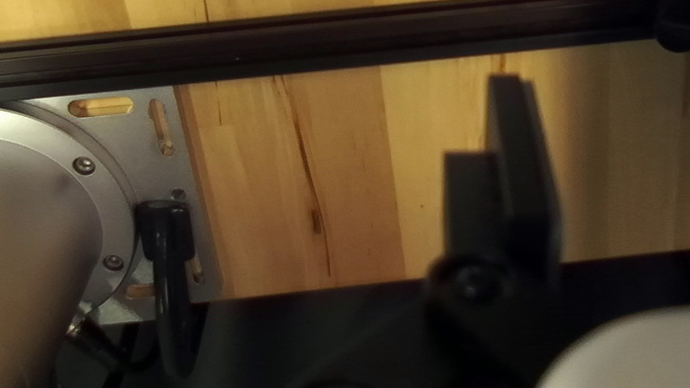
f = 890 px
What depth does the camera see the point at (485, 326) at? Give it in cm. 9.7 centimeters
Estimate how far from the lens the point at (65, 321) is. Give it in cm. 37.6 centimeters
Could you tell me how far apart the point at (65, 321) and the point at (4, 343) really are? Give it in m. 0.045 meters
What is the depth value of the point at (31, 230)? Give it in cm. 37.3 centimeters
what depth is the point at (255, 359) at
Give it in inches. 21.2 inches
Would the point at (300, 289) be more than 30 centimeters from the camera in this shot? yep
